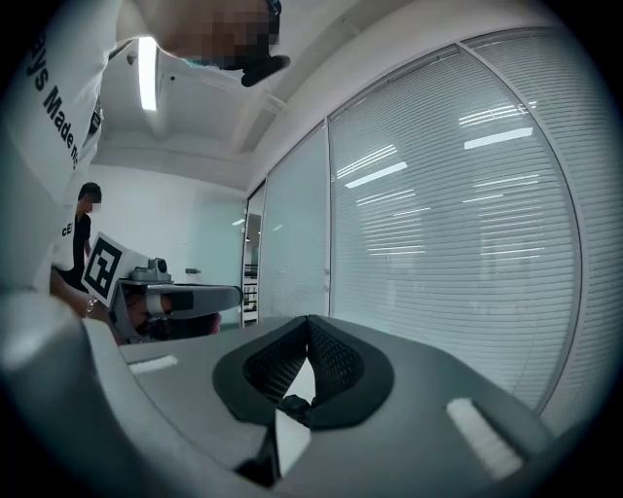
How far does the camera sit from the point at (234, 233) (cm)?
292.2 cm.
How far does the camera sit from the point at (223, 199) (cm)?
283.3 cm.
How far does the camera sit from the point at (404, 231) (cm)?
64.2 cm.
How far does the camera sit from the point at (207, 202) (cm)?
262.8 cm.
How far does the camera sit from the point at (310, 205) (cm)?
124.7 cm.
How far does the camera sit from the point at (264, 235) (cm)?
199.9 cm.
